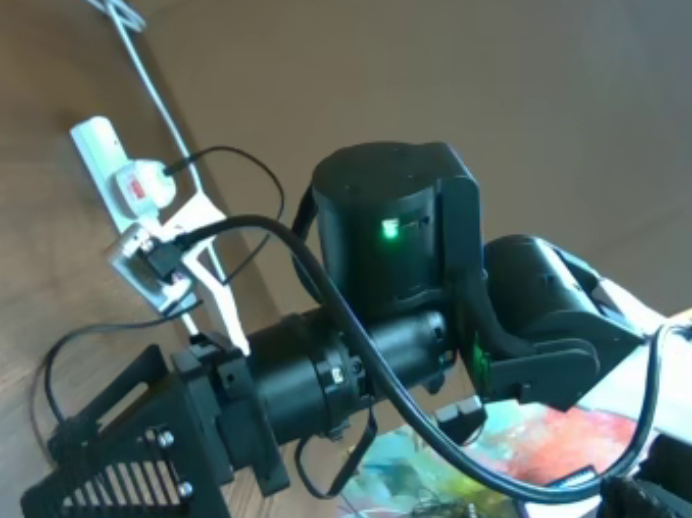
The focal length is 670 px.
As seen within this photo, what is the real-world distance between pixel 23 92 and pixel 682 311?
0.942m

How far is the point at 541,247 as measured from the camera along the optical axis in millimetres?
345

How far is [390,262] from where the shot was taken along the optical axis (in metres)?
0.290

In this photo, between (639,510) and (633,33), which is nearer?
(639,510)

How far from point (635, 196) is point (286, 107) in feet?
1.732

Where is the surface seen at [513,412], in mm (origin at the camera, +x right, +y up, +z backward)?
(667, -620, -2695)

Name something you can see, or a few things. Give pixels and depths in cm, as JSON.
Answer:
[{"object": "distant socket", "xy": [117, 170], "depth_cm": 60.7}]

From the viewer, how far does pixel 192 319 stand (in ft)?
2.285

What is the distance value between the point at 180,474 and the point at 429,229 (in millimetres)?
143

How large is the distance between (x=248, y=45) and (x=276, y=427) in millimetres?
786

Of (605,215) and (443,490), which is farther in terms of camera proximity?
(443,490)

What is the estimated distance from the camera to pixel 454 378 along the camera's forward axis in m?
1.061

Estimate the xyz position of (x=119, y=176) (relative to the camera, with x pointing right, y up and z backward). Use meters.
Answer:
(-0.211, 0.077, -0.603)

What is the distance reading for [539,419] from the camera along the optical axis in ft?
8.826

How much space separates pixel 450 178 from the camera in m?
0.279

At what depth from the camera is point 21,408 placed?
0.381 meters

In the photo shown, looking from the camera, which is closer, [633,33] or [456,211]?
[456,211]

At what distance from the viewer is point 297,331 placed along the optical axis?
0.311 metres
